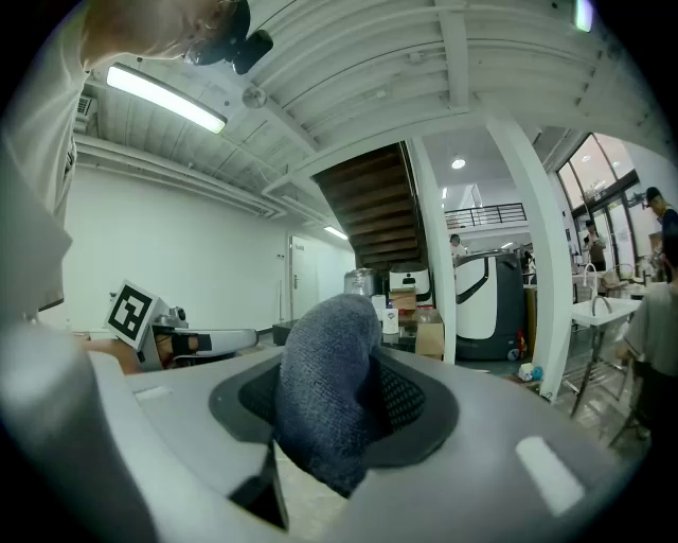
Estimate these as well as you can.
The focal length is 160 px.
Looking at point (468, 363) and point (222, 301), the camera sits closer to point (468, 363).
The segment joining point (237, 264) and point (374, 181) has a length of 2.52 m.
The camera sees point (237, 264) at a depth of 2.45 m.
Looking at point (334, 187) and point (407, 304), the camera sits closer to point (407, 304).
Point (238, 205) sits 2.33 m from the camera.
From point (238, 205) to point (334, 187) it is 1.61 m.
The distance from the camera to point (374, 181) is 2.06 m.
The distance of point (468, 363) from point (222, 301) is about 3.25 m.
